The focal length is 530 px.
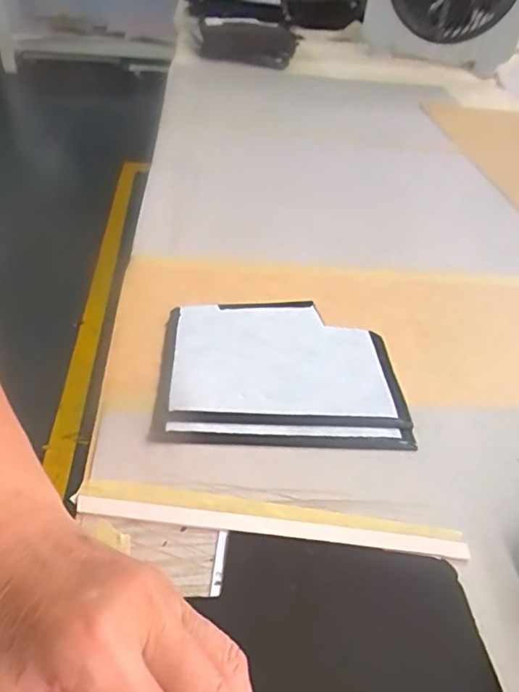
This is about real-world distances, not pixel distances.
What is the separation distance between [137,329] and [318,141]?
68.5 centimetres

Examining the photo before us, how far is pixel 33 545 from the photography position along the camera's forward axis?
22.2cm

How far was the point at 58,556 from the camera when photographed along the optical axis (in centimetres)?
21.9

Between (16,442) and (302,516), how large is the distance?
158 mm

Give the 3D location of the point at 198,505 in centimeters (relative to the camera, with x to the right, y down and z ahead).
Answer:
(-3.5, 9.0, 30.3)

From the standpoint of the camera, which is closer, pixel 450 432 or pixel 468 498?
pixel 468 498

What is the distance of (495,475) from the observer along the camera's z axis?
0.336 meters

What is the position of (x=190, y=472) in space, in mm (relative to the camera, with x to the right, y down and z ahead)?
(-41, 76, 318)

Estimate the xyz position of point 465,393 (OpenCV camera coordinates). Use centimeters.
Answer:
(17.4, 4.0, 45.0)

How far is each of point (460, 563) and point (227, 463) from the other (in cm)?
14.1

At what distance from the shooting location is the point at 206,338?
0.413 metres

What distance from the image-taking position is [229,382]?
374mm

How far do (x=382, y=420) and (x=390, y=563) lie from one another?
10.1 centimetres

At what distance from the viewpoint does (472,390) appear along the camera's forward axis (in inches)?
17.60

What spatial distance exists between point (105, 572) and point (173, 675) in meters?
0.045

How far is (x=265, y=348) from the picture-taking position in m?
0.408

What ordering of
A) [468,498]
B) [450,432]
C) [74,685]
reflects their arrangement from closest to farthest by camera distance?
1. [74,685]
2. [468,498]
3. [450,432]

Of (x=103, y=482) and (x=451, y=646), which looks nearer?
(x=451, y=646)

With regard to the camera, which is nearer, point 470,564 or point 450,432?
point 470,564

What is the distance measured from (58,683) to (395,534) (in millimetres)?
188

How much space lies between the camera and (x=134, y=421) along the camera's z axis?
0.346 m

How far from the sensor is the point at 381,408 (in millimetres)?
368

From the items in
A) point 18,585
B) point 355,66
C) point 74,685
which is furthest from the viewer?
point 355,66
